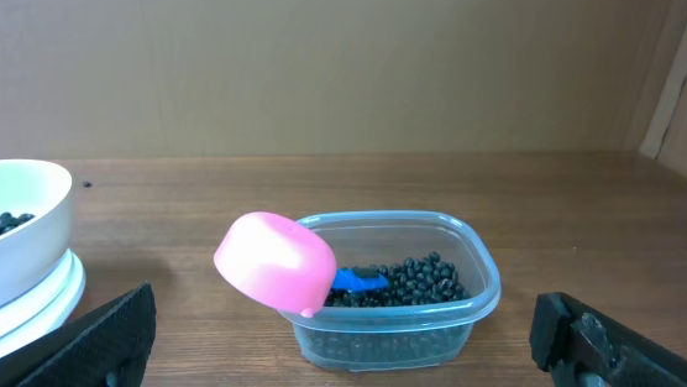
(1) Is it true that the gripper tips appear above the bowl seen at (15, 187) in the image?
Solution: No
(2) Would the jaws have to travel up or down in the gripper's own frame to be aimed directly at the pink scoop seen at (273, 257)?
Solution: Down
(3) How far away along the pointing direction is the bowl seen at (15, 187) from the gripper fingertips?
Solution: ~251 mm
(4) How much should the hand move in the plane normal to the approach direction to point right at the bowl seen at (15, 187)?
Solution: Left: 313 mm; down: 101 mm
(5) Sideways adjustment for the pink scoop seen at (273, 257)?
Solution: Left: 42 mm
